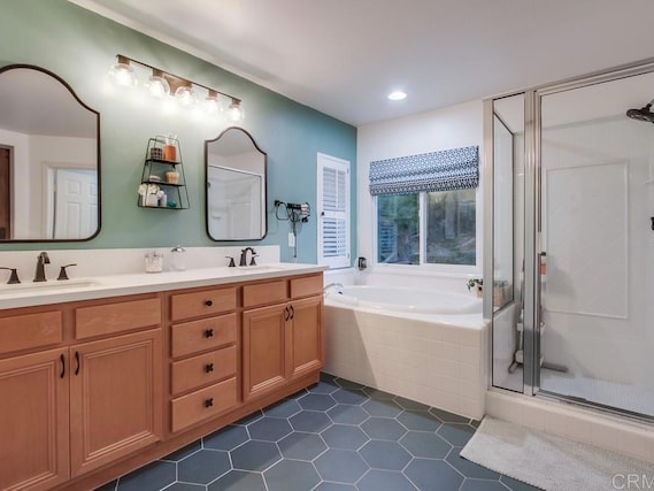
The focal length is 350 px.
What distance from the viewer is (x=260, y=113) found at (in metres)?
2.97

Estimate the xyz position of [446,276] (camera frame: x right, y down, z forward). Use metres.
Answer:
(1.20, 0.32, 3.55)

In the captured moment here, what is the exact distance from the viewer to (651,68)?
1.89 m

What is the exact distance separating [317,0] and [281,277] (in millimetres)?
1642

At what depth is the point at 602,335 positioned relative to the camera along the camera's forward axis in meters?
2.82

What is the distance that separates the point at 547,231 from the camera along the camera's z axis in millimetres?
2964

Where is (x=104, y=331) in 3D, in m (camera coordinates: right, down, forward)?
(-0.99, 0.38, 1.50)

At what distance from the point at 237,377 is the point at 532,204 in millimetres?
2149

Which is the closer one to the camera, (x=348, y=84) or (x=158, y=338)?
(x=158, y=338)

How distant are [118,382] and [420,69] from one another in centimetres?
286

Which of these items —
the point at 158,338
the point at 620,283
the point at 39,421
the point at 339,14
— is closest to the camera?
the point at 39,421

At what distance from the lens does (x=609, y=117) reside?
2777mm

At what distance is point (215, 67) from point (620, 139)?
314 cm

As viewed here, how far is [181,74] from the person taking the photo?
7.84ft

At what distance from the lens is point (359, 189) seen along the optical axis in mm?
4152

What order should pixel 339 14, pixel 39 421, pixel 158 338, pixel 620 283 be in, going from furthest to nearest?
pixel 620 283
pixel 339 14
pixel 158 338
pixel 39 421

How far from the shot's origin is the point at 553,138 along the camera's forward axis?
291 centimetres

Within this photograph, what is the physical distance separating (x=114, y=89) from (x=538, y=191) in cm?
271

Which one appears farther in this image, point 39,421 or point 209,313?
point 209,313

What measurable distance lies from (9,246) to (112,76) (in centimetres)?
111

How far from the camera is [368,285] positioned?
401 cm

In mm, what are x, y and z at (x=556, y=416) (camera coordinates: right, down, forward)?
(1319, 985, 2039)

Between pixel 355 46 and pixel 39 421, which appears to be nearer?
pixel 39 421
